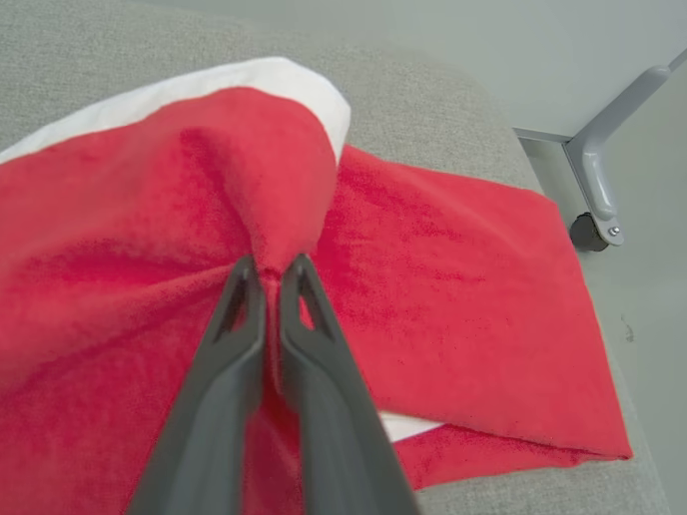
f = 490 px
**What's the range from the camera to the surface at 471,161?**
About 32.8cm from the camera.

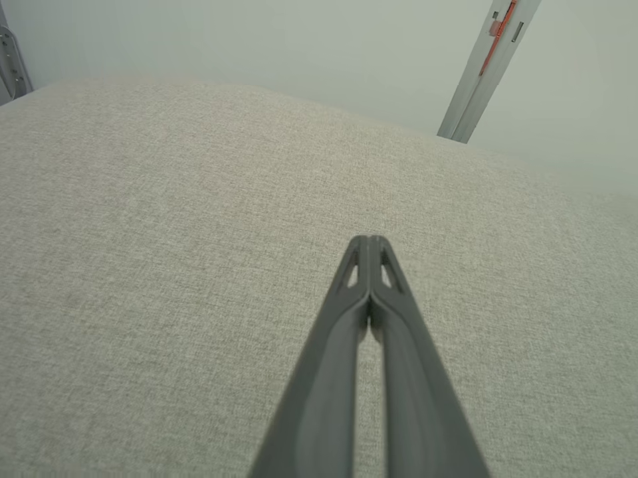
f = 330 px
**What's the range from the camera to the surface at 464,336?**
About 18.7cm from the camera.

